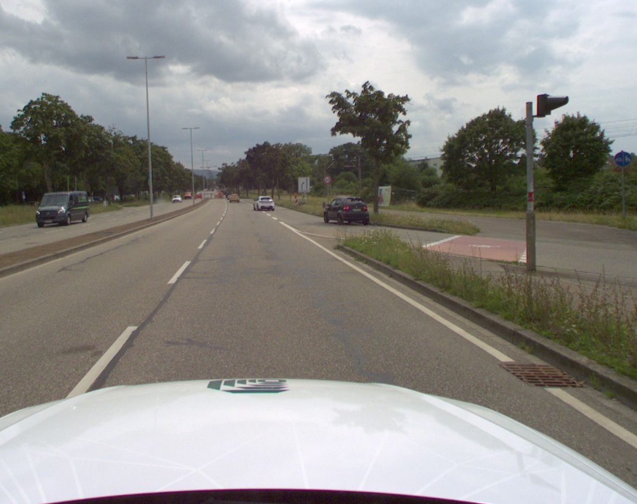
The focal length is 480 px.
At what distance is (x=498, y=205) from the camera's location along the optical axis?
5771cm

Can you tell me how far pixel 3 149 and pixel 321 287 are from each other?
7987 cm

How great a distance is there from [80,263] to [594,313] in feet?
32.5

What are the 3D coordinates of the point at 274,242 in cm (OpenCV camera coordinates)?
(-157, -33, 1602)

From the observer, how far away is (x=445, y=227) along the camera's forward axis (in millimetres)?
22735

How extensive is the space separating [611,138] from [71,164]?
59.2 metres

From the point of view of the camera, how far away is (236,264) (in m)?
10.8

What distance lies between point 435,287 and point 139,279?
16.8ft

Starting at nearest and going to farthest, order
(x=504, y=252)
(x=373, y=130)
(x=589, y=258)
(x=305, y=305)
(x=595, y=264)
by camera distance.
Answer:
(x=305, y=305), (x=595, y=264), (x=589, y=258), (x=504, y=252), (x=373, y=130)

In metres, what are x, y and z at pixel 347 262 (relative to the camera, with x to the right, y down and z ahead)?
(0.57, 0.21, 11.36)

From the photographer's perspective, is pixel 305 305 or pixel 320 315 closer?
pixel 320 315

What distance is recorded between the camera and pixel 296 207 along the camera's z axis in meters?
50.5

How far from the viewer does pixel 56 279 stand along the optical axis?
8.64 metres

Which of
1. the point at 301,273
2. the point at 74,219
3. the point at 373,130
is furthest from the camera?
the point at 74,219

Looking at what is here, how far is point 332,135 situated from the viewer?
31095 mm

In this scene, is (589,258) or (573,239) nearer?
(589,258)

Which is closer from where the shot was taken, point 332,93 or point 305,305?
point 305,305

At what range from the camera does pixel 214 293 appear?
24.9 feet

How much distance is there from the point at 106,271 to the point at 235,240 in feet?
23.8

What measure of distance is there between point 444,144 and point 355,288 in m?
57.0

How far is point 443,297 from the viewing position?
7282 millimetres

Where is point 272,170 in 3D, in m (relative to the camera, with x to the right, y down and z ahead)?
(-7.91, -13.08, 77.21)

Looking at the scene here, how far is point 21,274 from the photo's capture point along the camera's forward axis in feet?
30.2
